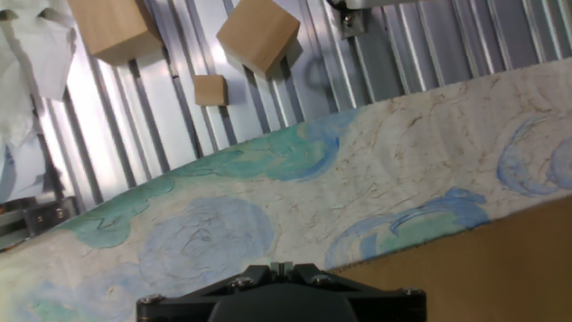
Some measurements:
### how far between the surface at (459, 154) and the surface at (504, 284)
Report lengths in inches.
6.1 in.

### Measure the straight-line distance from the surface at (352, 143) to the surface at (308, 127). Report lengths in inches.
2.1 in.

### Judge whether the surface at (126, 81) lies more than 9 in away from the camera.
Yes.

### Determine the distance from the surface at (168, 107) to the surface at (126, 81). Report lengths in inches.
2.1 in.

### Is the separation between the surface at (543, 15) and the camera under 29 in?
Yes.

### Depth to the surface at (504, 284), please. Report lengths in inches.
18.1 in.

### What's the distance to the surface at (308, 127) from the camera position (inches)?
17.9 in.

### What depth does the camera see the surface at (168, 107) at (inches)?
17.8 in.

